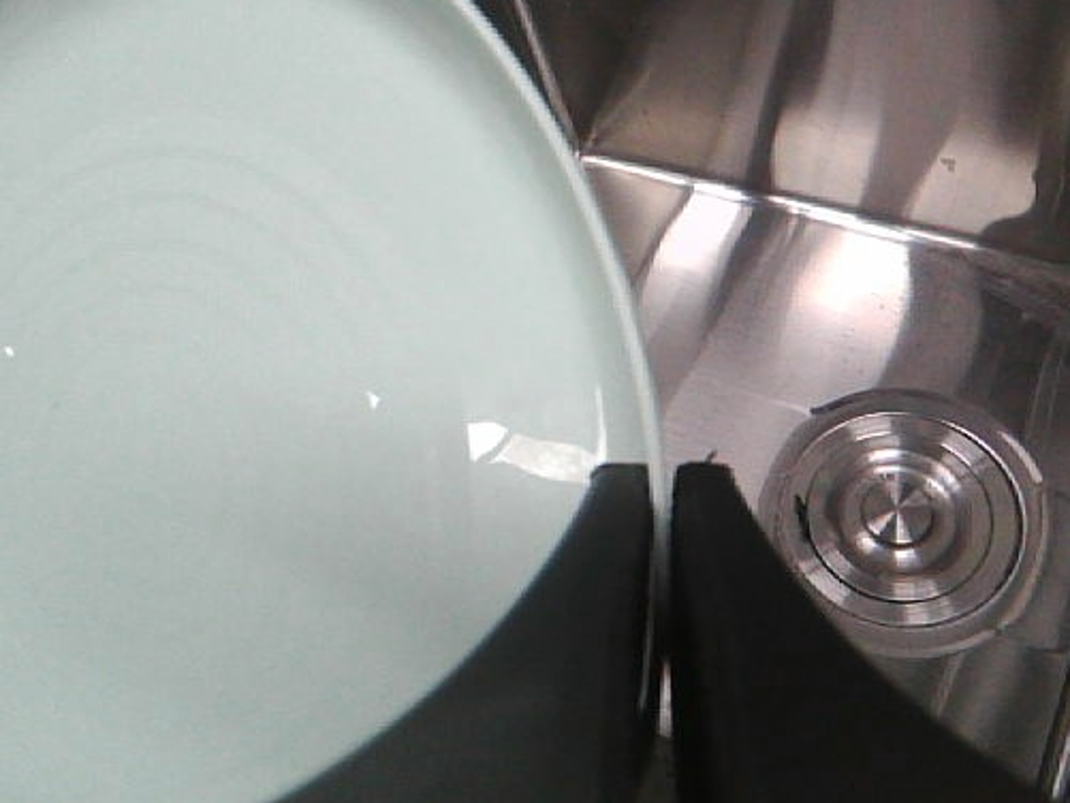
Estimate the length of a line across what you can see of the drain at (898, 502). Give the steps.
Actual size ≈ 13.6 cm
Endpoints: (813, 417), (1012, 616)
Size in the image = √((1012 − 813)² + (616 − 417)²) = 281 px
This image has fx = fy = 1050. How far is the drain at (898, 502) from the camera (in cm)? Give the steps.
Depth = focal length × actual size ÷ size in the image = 1050 × 13.6 ÷ 281 = 50.8 cm
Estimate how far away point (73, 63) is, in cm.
18.7
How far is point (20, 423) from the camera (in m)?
0.181
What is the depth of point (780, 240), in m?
0.638
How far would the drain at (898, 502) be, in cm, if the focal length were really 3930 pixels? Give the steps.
Depth = focal length × actual size ÷ size in the image = 3930 × 13.6 ÷ 281 = 190.2 cm
